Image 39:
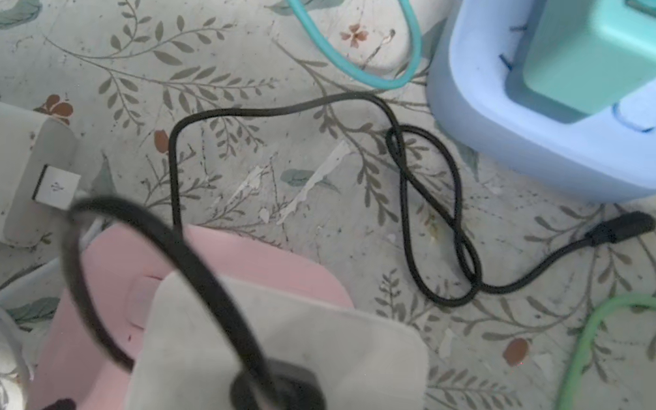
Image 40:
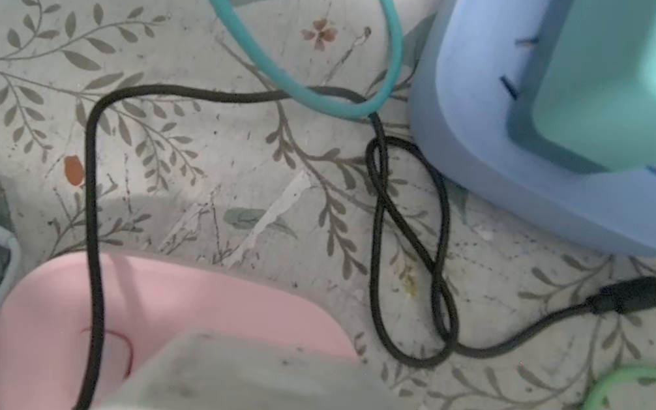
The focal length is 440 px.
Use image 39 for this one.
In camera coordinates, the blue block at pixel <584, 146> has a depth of 6.2 inches.
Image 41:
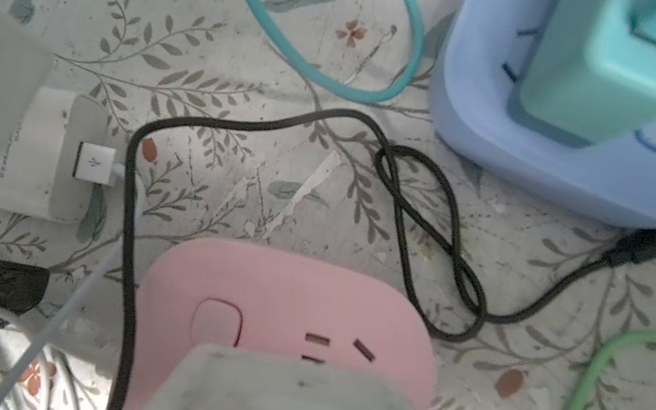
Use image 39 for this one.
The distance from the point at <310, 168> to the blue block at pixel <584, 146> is 3.8 inches.
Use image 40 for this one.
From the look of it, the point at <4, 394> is 3.9 inches from the camera.
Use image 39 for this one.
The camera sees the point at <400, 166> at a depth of 7.0 inches.
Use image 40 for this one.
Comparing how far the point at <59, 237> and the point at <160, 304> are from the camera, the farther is the point at <59, 237>.
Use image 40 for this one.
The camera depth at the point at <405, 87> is 6.0 inches.
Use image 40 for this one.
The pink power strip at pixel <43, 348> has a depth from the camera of 4.0 inches.
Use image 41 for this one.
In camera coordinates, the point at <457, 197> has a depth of 6.7 inches.
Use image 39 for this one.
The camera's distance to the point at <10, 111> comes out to 5.8 inches.
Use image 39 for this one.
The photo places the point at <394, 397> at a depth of 3.3 inches.
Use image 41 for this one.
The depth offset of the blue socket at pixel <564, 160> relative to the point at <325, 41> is -1.4 inches.
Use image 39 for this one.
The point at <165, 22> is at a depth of 7.3 inches.
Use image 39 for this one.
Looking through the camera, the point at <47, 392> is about 5.1 inches away.
